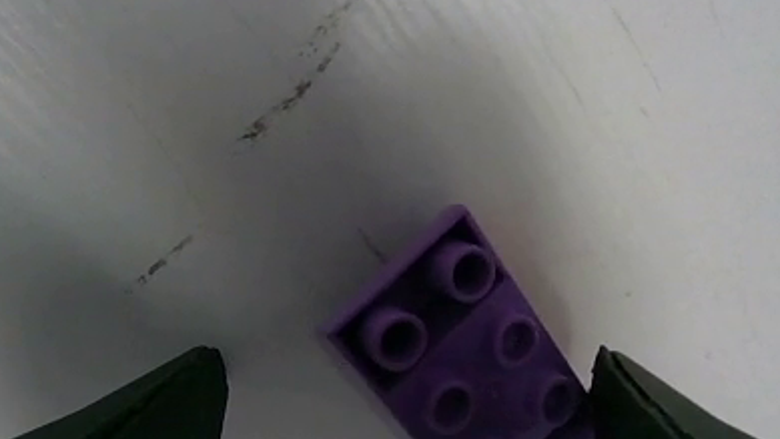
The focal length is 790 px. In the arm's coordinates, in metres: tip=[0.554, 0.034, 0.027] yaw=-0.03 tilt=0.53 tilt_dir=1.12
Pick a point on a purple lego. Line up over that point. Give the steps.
Purple lego: pixel (466, 373)
Spot straight below the gripper: (406, 365)
Error right in the picture ≈ 0.008 m
Error up in the picture ≈ 0.004 m
Picture right, in the arm's axes = (cos(yaw), sin(yaw)) = (cos(-0.03), sin(-0.03)) = (1.000, -0.030)
Picture up, in the arm's axes = (-sin(yaw), cos(yaw)) = (0.030, 1.000)
Move = error right · picture right + error up · picture up = 0.008 · (1.000, -0.030) + 0.004 · (0.030, 1.000) = (0.008, 0.004) m
Target = tip + move = (0.554, 0.034) + (0.008, 0.004) = (0.562, 0.038) m
Distance to move = √(0.008² + 0.004²) = 0.009 m
Already lined up (within 0.02 m)? 0.009 < 0.02, so yes
